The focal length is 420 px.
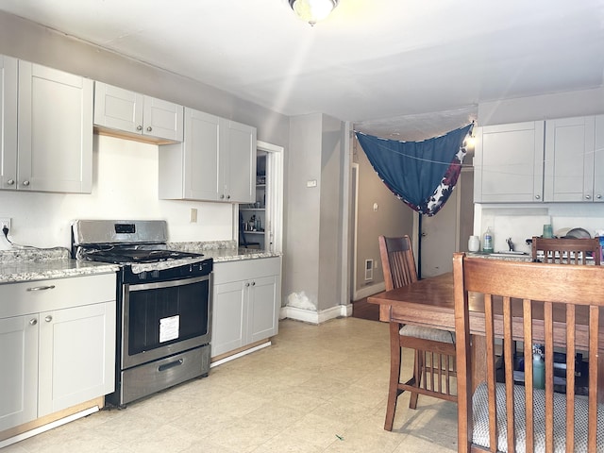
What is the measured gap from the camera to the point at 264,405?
2.61 metres

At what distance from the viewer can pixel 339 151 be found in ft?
16.3

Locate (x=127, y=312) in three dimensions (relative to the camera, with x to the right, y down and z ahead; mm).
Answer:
(-1048, 520, 2525)

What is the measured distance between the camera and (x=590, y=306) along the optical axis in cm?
106

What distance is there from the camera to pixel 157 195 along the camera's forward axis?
342 cm

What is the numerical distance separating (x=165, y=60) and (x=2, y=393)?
95.8 inches

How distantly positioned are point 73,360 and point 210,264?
1069mm

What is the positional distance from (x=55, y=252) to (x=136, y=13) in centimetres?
157

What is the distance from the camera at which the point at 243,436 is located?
2.23m

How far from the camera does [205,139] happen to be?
3445 mm

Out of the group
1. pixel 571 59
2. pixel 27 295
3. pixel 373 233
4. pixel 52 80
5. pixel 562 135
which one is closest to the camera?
pixel 27 295

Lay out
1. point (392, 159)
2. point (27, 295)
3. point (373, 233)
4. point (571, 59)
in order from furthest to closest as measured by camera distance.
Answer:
1. point (373, 233)
2. point (392, 159)
3. point (571, 59)
4. point (27, 295)

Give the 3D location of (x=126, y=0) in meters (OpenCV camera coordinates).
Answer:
(-0.98, -1.26, 2.35)

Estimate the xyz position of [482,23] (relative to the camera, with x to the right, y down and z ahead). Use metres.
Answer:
(1.09, -1.23, 2.53)

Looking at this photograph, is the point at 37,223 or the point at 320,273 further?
the point at 320,273

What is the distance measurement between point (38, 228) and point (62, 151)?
0.53 m

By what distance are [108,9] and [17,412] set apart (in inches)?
88.1

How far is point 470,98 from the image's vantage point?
404 cm

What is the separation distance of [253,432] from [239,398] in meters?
0.45

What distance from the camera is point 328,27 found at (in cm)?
264

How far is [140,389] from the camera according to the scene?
2602 millimetres

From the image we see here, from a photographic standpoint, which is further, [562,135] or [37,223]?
[562,135]

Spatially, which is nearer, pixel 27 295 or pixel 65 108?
pixel 27 295
